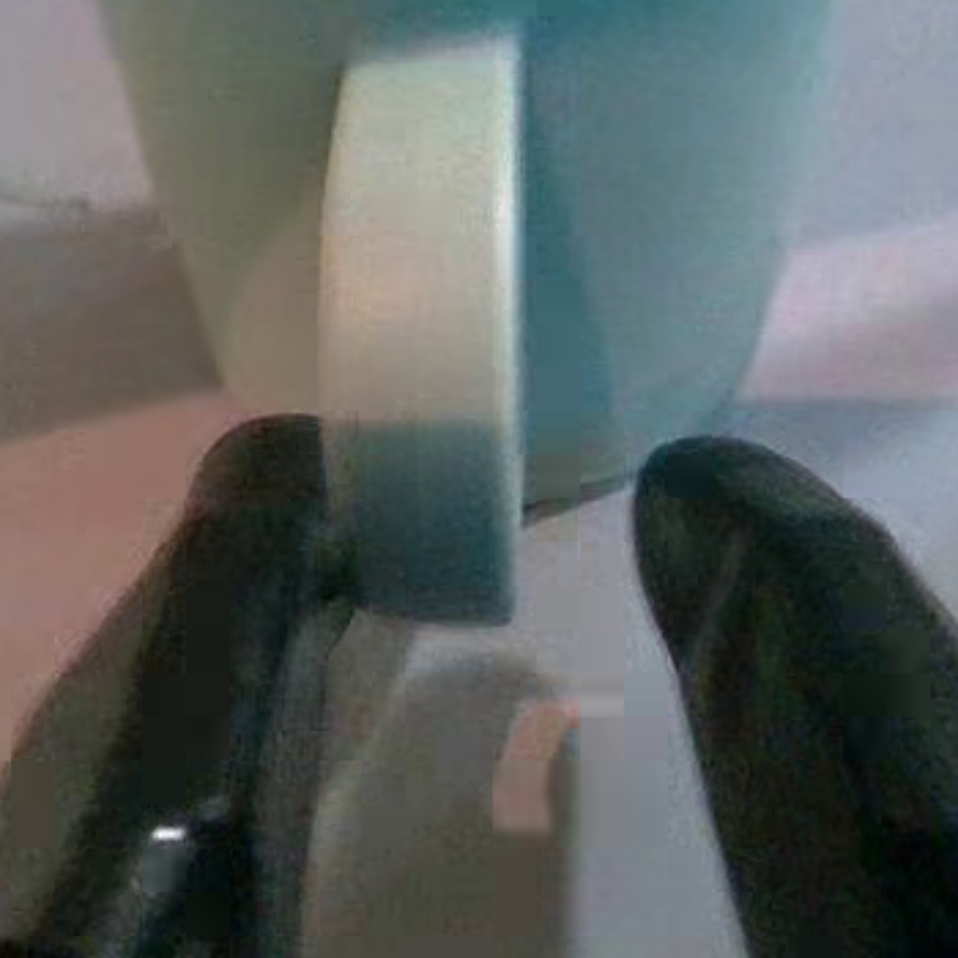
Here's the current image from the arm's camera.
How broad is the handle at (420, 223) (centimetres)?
I'd estimate 1.3 centimetres.

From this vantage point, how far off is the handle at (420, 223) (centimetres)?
Around 7.3 centimetres.

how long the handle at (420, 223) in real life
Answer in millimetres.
Roughly 42 millimetres.

